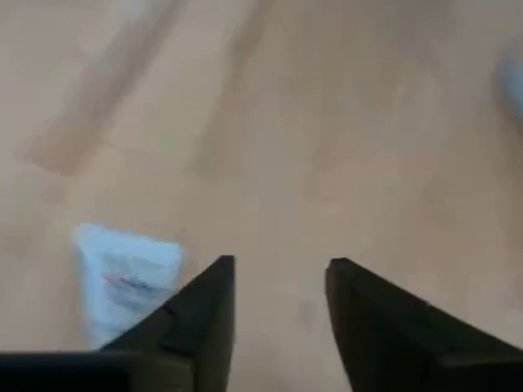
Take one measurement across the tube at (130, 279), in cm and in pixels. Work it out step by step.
True size ≈ 3.8 cm
Edges: (81, 286), (179, 273)
Size in pixels = √((179 - 81)² + (286 - 273)²) = 99 px
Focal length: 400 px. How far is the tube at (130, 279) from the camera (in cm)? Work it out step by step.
Depth = focal length · true size / size in pixels = 400 · 3.8 / 99 = 15.4 cm
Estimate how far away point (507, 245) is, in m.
0.19
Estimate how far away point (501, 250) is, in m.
0.19
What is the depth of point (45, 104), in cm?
20.0
